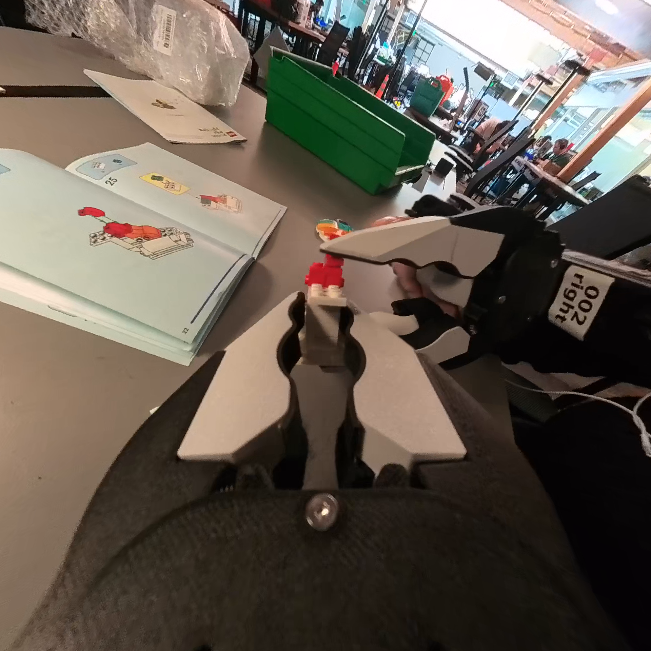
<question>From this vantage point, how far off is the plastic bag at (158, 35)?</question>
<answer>38.8 cm</answer>
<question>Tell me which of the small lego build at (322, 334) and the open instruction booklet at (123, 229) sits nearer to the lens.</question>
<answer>the small lego build</answer>
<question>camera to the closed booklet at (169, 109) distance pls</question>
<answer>39.1 cm</answer>
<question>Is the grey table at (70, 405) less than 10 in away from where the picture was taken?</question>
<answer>yes</answer>
